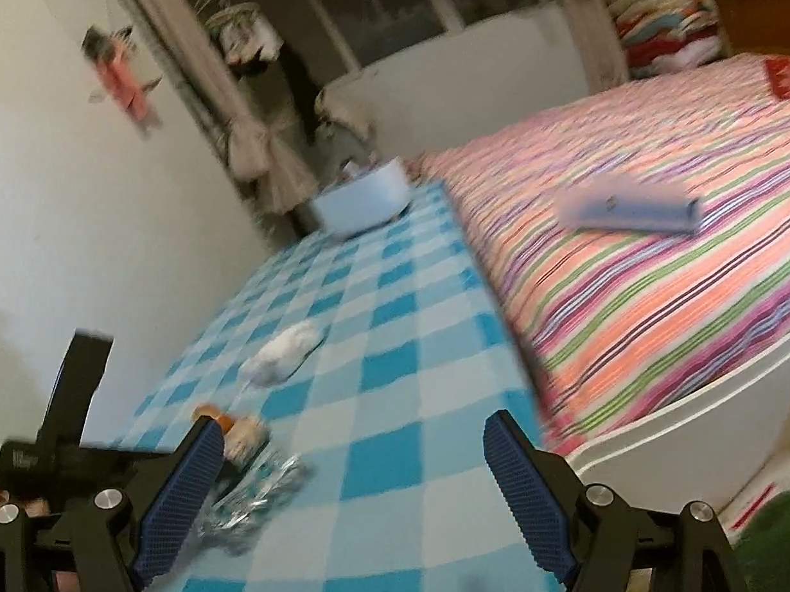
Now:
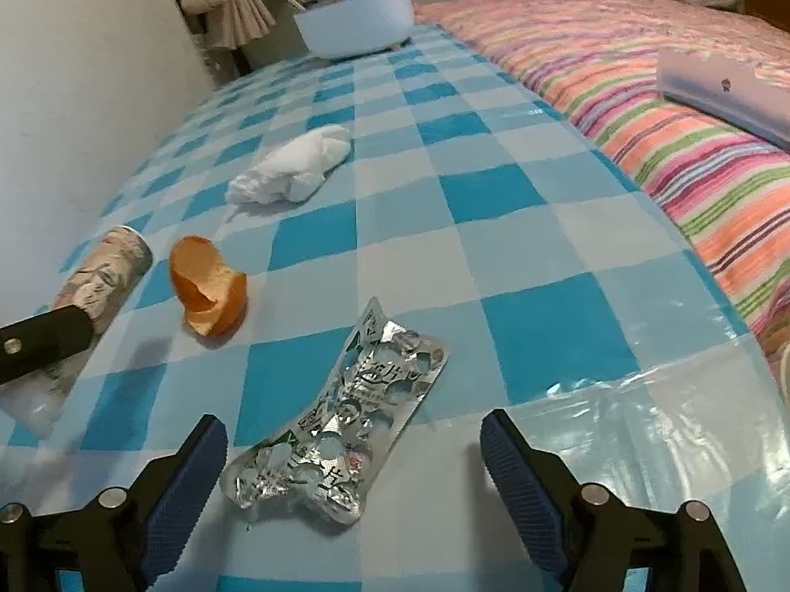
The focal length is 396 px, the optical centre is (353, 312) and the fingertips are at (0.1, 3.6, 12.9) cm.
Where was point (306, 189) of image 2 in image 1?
[288, 370]
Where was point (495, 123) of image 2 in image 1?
[424, 300]
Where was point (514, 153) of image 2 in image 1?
[421, 329]
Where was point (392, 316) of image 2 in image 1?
[302, 453]
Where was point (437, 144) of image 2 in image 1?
[377, 327]
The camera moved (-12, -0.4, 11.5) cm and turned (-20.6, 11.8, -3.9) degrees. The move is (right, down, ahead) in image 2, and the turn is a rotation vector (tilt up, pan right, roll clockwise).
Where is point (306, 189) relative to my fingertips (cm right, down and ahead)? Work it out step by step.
In image 1: (288, 370)
Lens distortion: small
Without the rotation = (288, 370) rotated by (20.6, -11.8, 3.9) degrees = (198, 217)
Disparity in x = 198 - 306 = -108 px
Pixels from centre = 198 - 353 = -155 px
Depth = (focal length * move right - pixels from centre * move ahead) / disparity = (396 * (-12) - (-155) * 11.5) / (-108) = (-4752 - (-1782.5)) / (-108) = -2969.5 / (-108) = 27.5 cm
Right of the camera: about -3.4 cm
Down from the camera: about -8.9 cm
Offset = (right, down, depth) - fingertips = (-3.4, -8.9, 27.5) - (0.1, 3.6, 12.9) = (-3.5, -12.5, 14.6) cm
Between the fingers? no
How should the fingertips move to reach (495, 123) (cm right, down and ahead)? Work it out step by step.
In image 1: (424, 300)
Lens distortion: too large to triangulate
Depth: about 28.1 cm
Right of the camera: about 11.6 cm
Down from the camera: about -15.4 cm
Offset = (right, down, depth) - fingertips = (11.6, -15.4, 28.1) - (0.1, 3.6, 12.9) = (11.5, -19.0, 15.2) cm
Between the fingers? no
